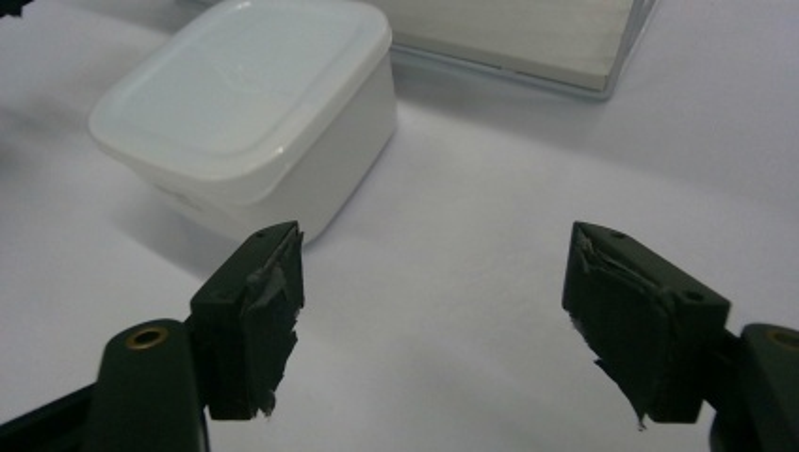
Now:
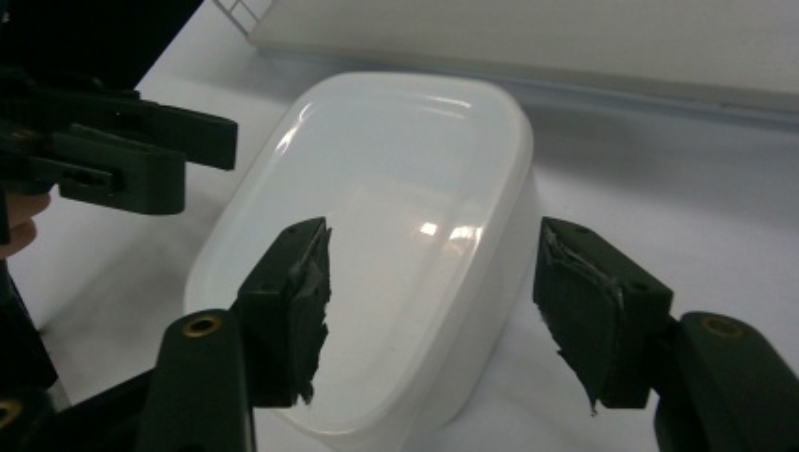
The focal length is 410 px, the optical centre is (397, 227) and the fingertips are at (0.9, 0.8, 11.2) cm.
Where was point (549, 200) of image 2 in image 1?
[404, 118]
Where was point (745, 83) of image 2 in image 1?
[526, 57]
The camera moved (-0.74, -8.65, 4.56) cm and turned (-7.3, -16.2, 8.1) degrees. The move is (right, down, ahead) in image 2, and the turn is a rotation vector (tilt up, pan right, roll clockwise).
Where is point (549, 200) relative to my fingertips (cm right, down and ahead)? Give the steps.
Same point in image 1: (404, 118)
Lens distortion: small
Corrected for the turn = (404, 118) rotated by (7.3, 16.2, -8.1) degrees = (505, 45)
Disparity in y = 45 - 200 = -155 px
Pixels from centre = 45 - 227 = -182 px
Depth = (focal length × move down - pixels from centre × move ahead) / disparity = (410 × (-8.65) - (-182) × 4.56) / (-155) = (-3546.5 - (-829.92)) / (-155) = -2716.58 / (-155) = 17.5 cm
Right of the camera = (x - centre x) × depth / focal length = (549 - 397) × 17.5 / 410 = 6.5 cm
Down from the camera = (y - centre y) × depth / focal length = (200 - 227) × 17.5 / 410 = -1.2 cm
From the fingertips = (right, down, depth) - fingertips = (6.5, -1.2, 17.5) - (0.9, 0.8, 11.2) = (5.6, -2.0, 6.3) cm
Between the fingers? no
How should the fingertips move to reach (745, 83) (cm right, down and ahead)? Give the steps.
Same point in image 1: (526, 57)
Lens distortion: small
Corrected for the turn = (526, 57) rotated by (7.3, 16.2, -8.1) degrees = (649, -68)
Disparity in y = -68 - 83 = -151 px
Pixels from centre = -68 - 227 = -295 px
Depth = (focal length × move down - pixels from centre × move ahead) / disparity = (410 × (-8.65) - (-295) × 4.56) / (-151) = (-3546.5 - (-1345.2)) / (-151) = -2201.3 / (-151) = 14.6 cm
Right of the camera = (x - centre x) × depth / focal length = (745 - 397) × 14.6 / 410 = 12.4 cm
Down from the camera = (y - centre y) × depth / focal length = (83 - 227) × 14.6 / 410 = -5.1 cm
From the fingertips = (right, down, depth) - fingertips = (12.4, -5.1, 14.6) - (0.9, 0.8, 11.2) = (11.5, -5.9, 3.4) cm
Between the fingers? no
